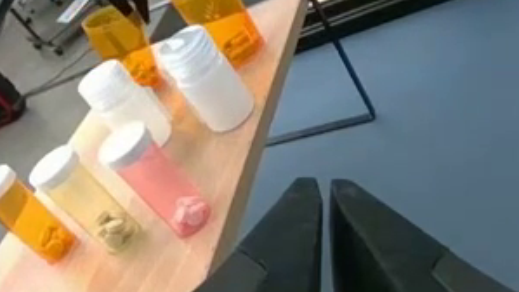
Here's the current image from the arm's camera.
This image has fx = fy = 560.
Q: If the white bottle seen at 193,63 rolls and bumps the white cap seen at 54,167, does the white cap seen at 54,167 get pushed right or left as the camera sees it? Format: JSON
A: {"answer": "left"}
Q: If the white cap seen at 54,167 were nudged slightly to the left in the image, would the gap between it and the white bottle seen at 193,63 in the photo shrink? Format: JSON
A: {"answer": "no"}
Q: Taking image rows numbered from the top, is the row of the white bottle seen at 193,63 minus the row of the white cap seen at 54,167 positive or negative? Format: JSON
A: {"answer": "negative"}
